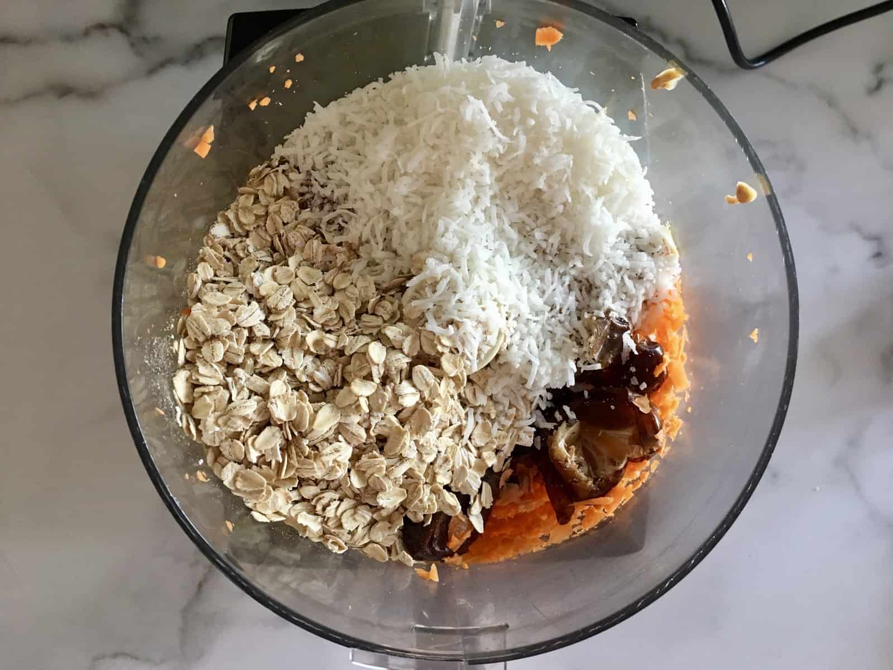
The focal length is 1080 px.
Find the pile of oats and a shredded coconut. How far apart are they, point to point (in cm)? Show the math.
Pile of oats: pixel (330, 379), depth: about 38.1 cm
Shredded coconut: pixel (492, 210), depth: about 38.8 cm
Difference in the image plane: about 8.4 cm
Depth difference = 38.8 - 38.1 = 0.7 cm
Distance = sqrt(difference in the image plane^2 + depth difference^2) = sqrt(8.4^2 + 0.7^2) = 8.4 cm
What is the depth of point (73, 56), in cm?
44.2
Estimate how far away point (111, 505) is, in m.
0.44
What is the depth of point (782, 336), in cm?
38.4
